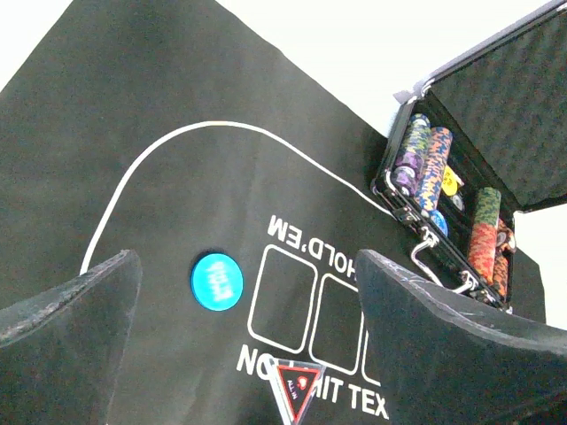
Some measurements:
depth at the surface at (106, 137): 31.0 cm
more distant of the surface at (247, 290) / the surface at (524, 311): the surface at (524, 311)
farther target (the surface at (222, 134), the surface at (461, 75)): the surface at (461, 75)
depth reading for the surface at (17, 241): 24.8 cm
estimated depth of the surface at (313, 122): 48.5 cm
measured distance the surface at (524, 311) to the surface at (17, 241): 77.5 cm
